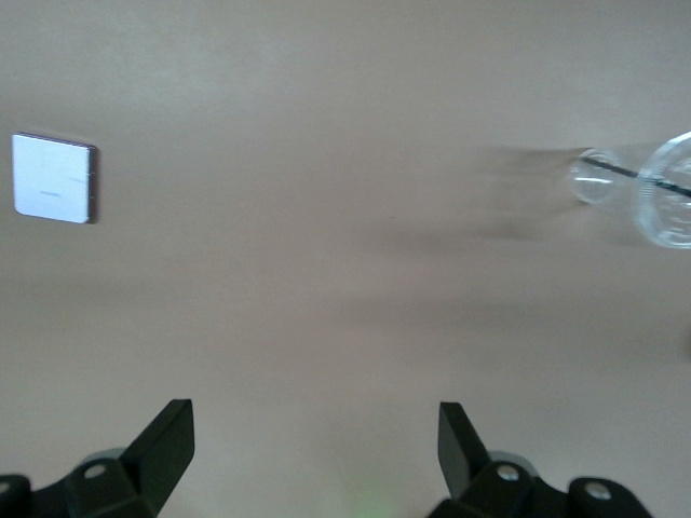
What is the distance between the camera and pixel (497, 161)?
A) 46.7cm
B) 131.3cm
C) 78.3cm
A) 46.7cm
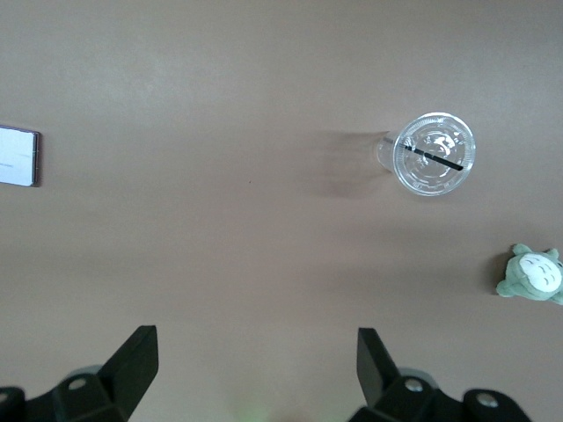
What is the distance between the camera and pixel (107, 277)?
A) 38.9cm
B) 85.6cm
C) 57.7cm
C) 57.7cm
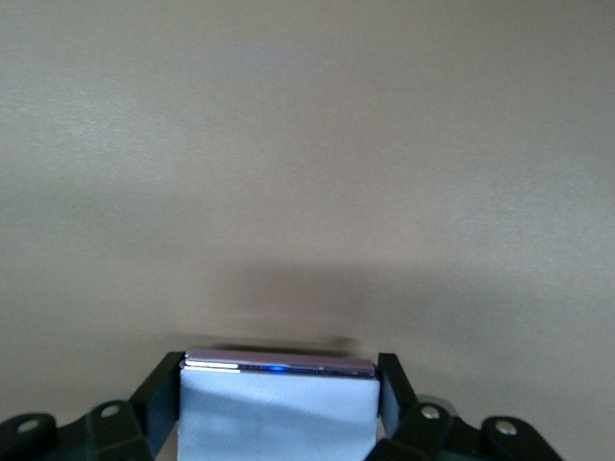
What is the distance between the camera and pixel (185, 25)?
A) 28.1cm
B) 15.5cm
B) 15.5cm
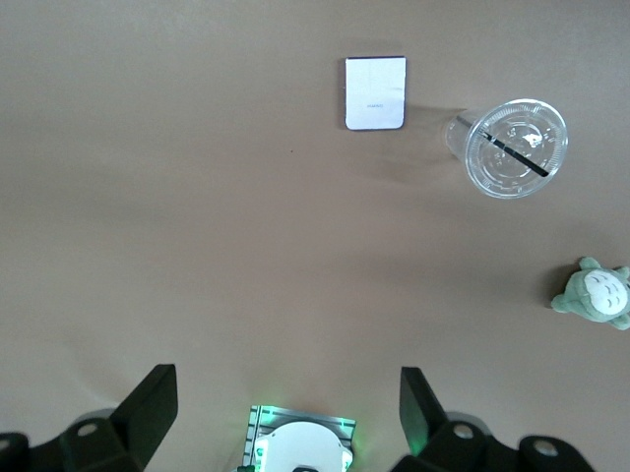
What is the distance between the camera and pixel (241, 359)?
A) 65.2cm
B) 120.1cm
A) 65.2cm
